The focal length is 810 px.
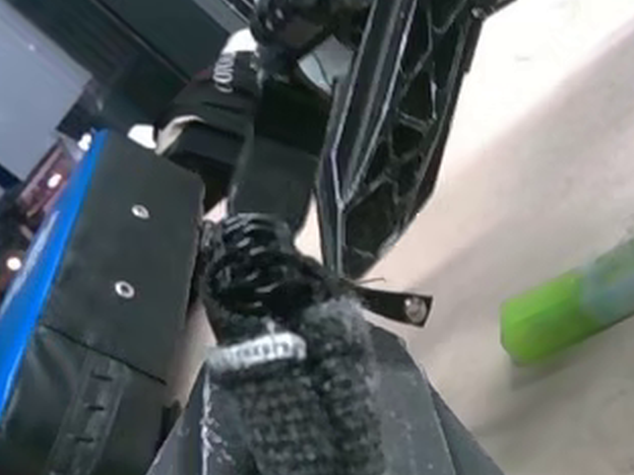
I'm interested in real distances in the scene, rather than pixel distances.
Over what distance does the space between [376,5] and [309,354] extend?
153 mm

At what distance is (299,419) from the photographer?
66 millimetres

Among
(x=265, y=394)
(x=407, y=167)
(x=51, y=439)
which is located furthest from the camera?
(x=51, y=439)

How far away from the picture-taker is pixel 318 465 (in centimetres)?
6.4

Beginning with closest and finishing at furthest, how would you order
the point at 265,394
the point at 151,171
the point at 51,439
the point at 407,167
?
the point at 265,394 < the point at 407,167 < the point at 51,439 < the point at 151,171

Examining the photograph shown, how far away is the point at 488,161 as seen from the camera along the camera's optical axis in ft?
1.42

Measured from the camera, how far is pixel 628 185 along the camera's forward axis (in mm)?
326

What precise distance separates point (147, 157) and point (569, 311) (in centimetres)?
45.4

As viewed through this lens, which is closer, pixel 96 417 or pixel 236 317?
pixel 236 317

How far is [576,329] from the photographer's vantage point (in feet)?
0.95

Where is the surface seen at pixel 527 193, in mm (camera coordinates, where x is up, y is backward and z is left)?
(19, -384, -95)

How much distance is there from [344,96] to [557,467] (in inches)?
5.41

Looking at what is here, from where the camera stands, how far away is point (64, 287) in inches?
19.67

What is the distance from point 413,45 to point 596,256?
14.5cm

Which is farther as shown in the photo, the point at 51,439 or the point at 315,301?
the point at 51,439

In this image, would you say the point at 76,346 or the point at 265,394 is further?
the point at 76,346

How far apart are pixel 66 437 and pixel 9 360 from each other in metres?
0.06

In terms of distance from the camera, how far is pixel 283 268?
0.08 meters

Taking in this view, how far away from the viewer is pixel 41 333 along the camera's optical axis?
46.1 centimetres

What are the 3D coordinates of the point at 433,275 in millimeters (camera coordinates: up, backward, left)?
(-19, -399, -56)

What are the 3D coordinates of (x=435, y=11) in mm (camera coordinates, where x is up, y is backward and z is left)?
(55, -209, -29)

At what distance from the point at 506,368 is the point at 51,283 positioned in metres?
0.31

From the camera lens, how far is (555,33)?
0.47 meters
